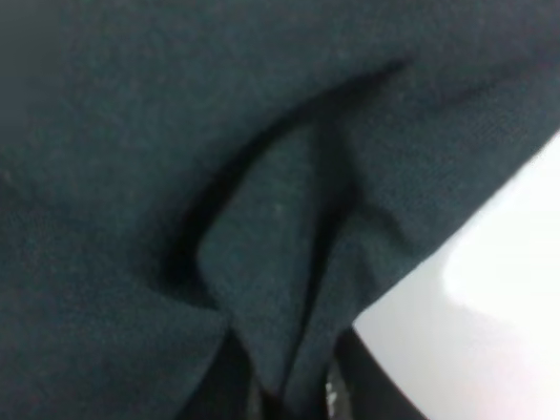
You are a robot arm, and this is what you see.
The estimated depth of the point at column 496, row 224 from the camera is 6 in.
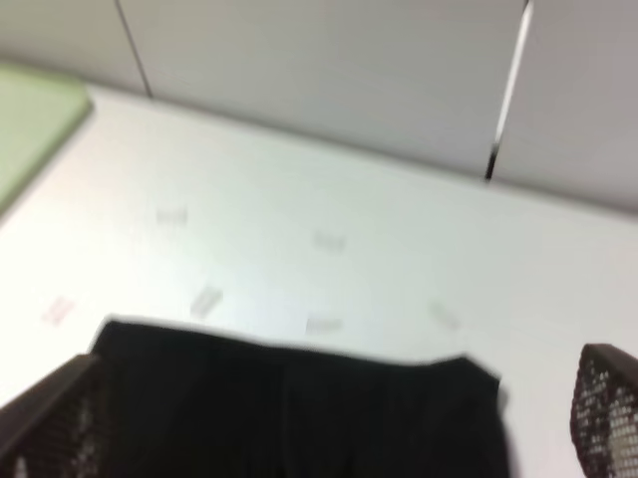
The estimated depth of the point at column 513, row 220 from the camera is 22 in.
